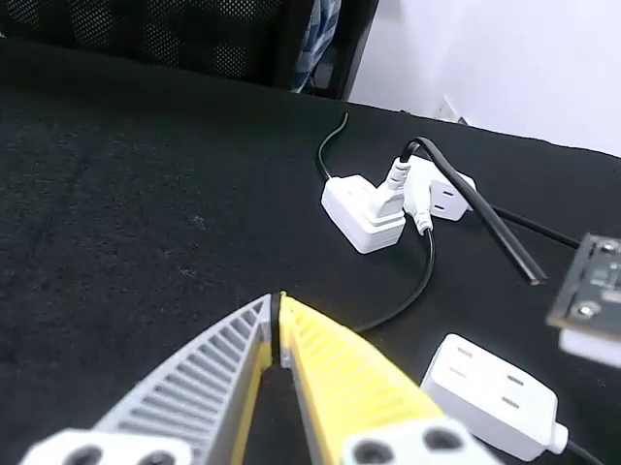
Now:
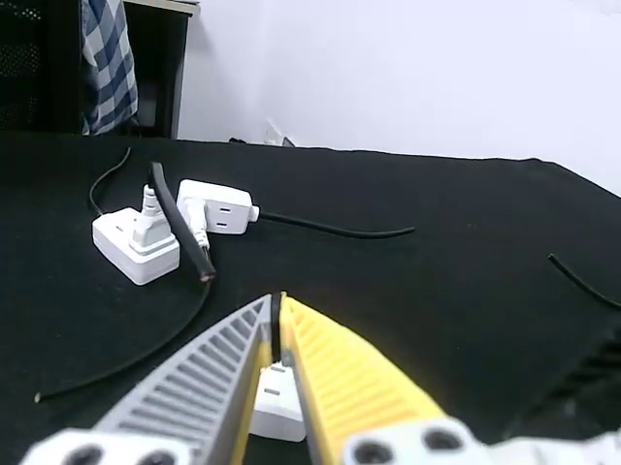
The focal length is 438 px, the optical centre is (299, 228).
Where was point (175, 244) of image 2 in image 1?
[401, 221]
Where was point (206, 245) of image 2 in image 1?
[429, 227]
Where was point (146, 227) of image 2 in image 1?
[385, 199]
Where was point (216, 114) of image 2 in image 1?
[391, 84]
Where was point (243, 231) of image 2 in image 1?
[458, 218]
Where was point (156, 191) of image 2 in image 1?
[443, 171]
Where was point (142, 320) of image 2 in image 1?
[364, 288]
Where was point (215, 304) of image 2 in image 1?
[432, 290]
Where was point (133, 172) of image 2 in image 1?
[352, 139]
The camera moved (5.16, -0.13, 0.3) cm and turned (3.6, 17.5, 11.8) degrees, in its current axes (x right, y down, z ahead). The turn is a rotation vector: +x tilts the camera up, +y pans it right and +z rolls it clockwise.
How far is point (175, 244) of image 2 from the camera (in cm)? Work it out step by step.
In image 1: (401, 221)
Lens distortion: small
Without the rotation = (401, 221) rotated by (-3.6, -17.5, -11.8) degrees = (266, 242)
Shift in x = 266 - 175 = 91 px
Pixels from centre = 266 - 299 = -33 px
Depth = (focal length * move right - pixels from centre * move ahead) / shift = (438 * 5.16 - (-33) * 0.3) / 91 = (2260.08 - (-9.9)) / 91 = 2269.98 / 91 = 24.9 cm
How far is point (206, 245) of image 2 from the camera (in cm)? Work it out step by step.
In image 1: (429, 227)
Lens distortion: small
Without the rotation = (429, 227) rotated by (-3.6, -17.5, -11.8) degrees = (292, 242)
Shift in x = 292 - 206 = 86 px
Pixels from centre = 292 - 299 = -7 px
Depth = (focal length * move right - pixels from centre * move ahead) / shift = (438 * 5.16 - (-7) * 0.3) / 86 = (2260.08 - (-2.1)) / 86 = 2262.18 / 86 = 26.3 cm
